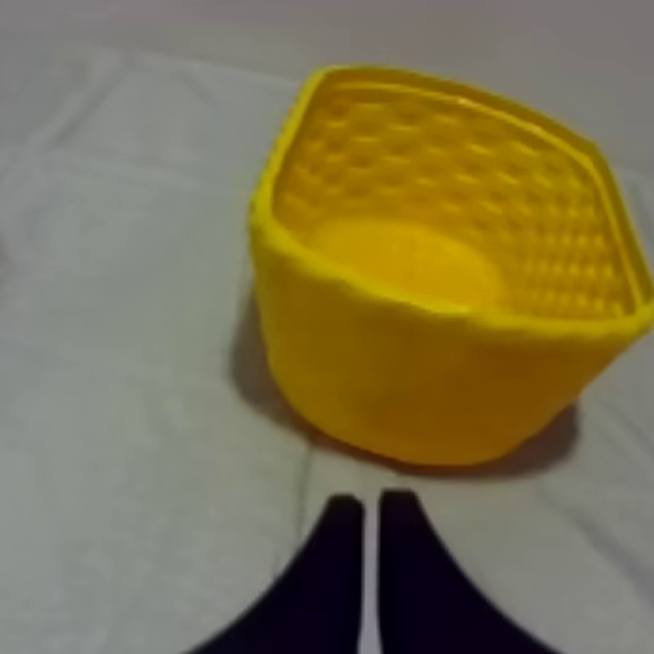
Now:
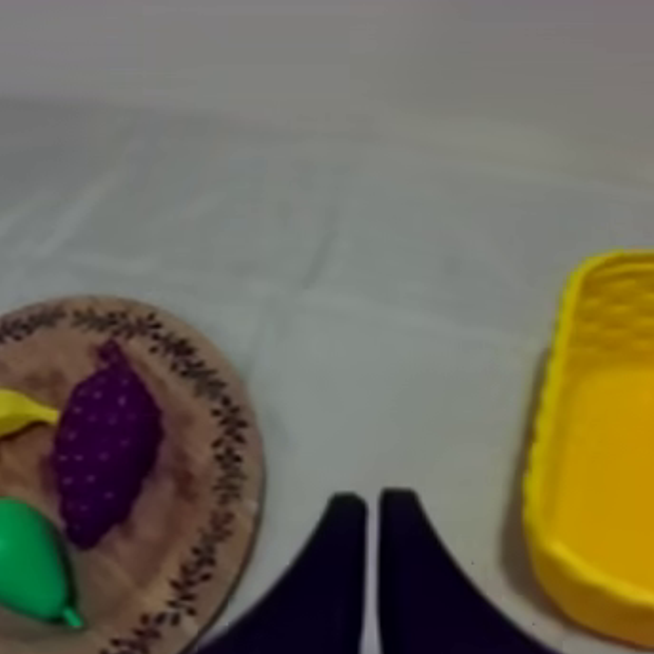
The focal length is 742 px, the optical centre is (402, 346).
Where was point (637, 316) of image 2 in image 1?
[384, 153]
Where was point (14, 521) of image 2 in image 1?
out of view
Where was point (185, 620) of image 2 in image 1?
out of view
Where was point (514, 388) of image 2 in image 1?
hidden
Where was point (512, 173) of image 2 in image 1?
[268, 84]
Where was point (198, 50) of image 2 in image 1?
out of view
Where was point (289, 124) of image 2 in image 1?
[59, 40]
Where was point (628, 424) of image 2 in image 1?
[377, 266]
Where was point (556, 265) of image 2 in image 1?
hidden
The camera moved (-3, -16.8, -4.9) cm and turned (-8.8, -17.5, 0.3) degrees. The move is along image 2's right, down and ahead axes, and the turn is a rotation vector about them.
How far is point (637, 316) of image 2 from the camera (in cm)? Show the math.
Match in image 1: (384, 153)
Lens distortion: too large to triangulate
Depth by eye: about 45.8 cm
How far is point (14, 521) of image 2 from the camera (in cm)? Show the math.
Match in image 1: out of view, so can't triangulate
Depth by eye: about 37.2 cm
